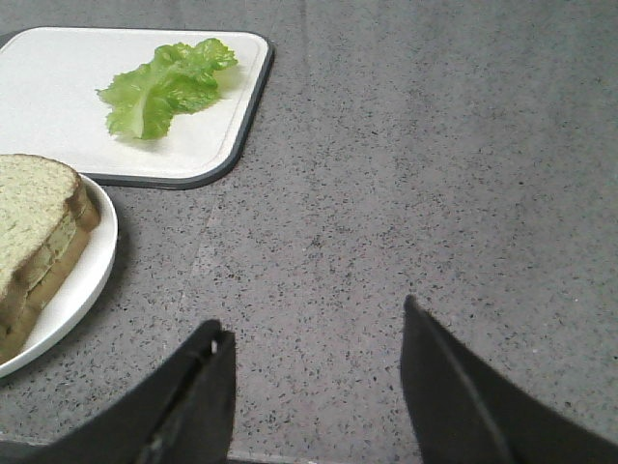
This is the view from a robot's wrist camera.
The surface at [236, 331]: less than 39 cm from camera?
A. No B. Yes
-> B
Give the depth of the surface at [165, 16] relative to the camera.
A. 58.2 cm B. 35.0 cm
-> A
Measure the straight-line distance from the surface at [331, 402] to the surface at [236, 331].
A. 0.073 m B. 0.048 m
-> A
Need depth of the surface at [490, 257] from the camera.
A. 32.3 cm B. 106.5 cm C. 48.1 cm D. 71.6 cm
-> A
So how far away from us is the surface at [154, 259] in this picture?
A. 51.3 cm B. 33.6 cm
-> B
